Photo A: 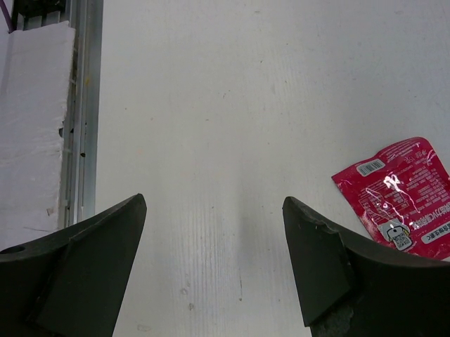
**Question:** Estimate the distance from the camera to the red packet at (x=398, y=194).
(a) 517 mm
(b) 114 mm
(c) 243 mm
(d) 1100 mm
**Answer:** (c) 243 mm

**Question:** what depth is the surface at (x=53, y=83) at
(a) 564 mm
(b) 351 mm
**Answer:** (b) 351 mm

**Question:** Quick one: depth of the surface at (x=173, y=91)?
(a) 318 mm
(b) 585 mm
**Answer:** (a) 318 mm

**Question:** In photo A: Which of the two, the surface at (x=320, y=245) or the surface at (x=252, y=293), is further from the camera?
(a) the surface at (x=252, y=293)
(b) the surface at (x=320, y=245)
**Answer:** (a) the surface at (x=252, y=293)

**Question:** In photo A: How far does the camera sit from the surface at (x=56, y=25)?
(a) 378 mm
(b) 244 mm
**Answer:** (a) 378 mm

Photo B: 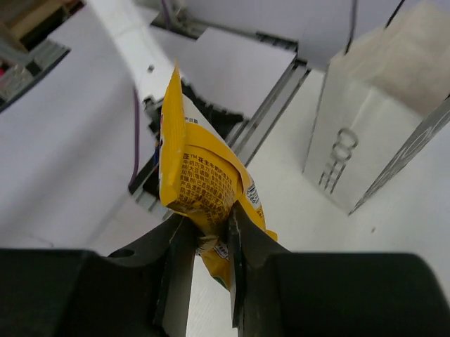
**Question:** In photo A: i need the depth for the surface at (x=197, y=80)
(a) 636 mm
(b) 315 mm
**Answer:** (b) 315 mm

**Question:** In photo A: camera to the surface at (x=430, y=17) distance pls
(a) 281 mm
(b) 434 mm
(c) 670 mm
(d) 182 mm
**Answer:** (a) 281 mm

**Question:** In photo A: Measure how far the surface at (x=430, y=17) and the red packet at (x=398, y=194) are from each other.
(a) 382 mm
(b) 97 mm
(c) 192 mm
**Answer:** (c) 192 mm

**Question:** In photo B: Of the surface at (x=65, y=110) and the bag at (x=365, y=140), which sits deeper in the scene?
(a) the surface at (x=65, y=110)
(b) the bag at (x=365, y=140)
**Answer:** (a) the surface at (x=65, y=110)

